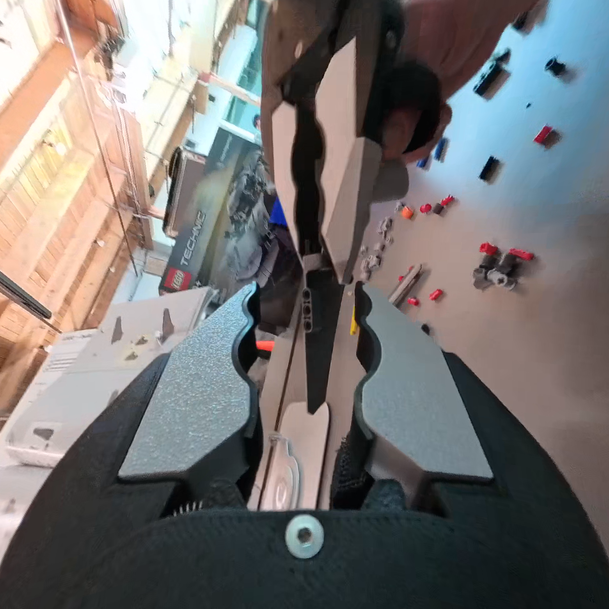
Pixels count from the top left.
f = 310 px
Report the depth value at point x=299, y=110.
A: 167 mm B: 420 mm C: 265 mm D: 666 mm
A

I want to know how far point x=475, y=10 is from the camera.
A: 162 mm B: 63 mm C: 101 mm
A

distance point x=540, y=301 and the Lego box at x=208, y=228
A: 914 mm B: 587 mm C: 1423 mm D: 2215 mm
B

